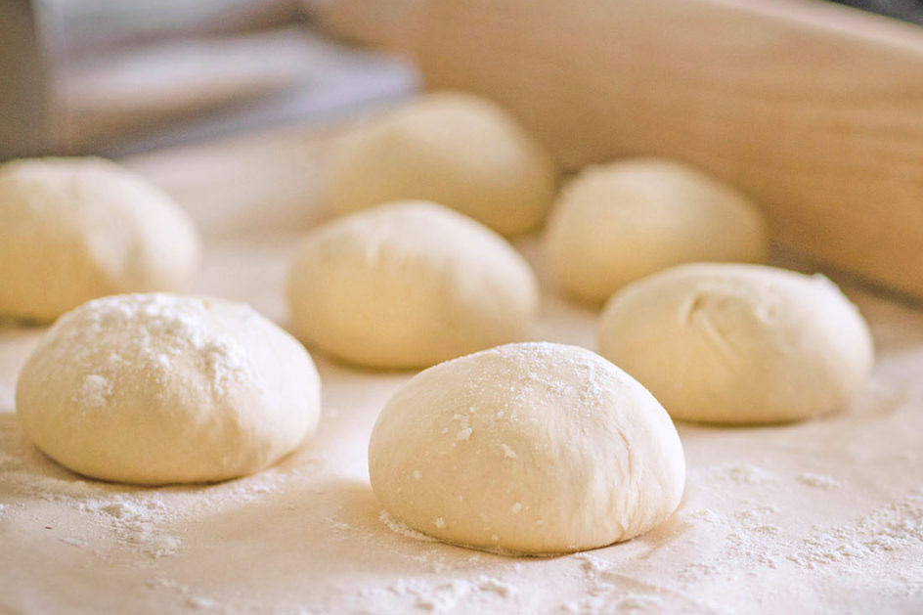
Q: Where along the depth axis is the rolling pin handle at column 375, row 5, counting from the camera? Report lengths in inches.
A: Close to 31.6 in.
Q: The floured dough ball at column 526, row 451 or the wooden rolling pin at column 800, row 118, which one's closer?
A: The floured dough ball, it seems.
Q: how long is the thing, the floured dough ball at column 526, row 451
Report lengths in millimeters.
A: 79 mm.
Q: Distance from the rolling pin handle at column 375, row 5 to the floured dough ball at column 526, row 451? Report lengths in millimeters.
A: About 374 mm.
